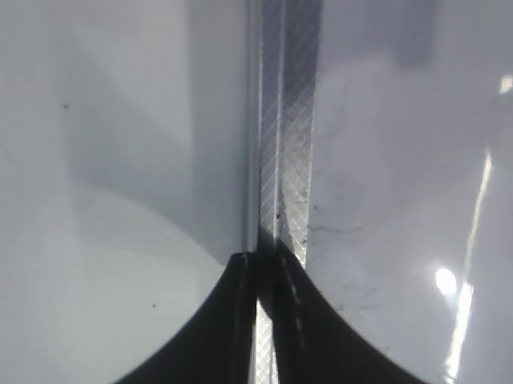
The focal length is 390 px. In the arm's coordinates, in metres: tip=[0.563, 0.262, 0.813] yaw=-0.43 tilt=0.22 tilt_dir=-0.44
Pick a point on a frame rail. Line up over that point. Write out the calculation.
Frame rail: at (288, 160)
Going straight down, the gripper lands at: (256, 268)
Gap right in the picture ≈ 0.011 m
Gap up in the picture ≈ 0.037 m
Picture right, in the arm's axes = (cos(yaw), sin(yaw)) = (cos(-0.43), sin(-0.43)) = (0.909, -0.417)
Picture up, in the arm's axes = (-sin(yaw), cos(yaw)) = (0.417, 0.909)
Move = gap right · picture right + gap up · picture up = 0.011 · (0.909, -0.417) + 0.037 · (0.417, 0.909) = (0.025, 0.029) m
Goal = tip + move = (0.563, 0.262) + (0.025, 0.029) = (0.588, 0.291) m
Distance to move = √(0.025² + 0.029²) = 0.038 m
Lined up before moving (within 0.02 m)? 0.038 ≥ 0.02, so no
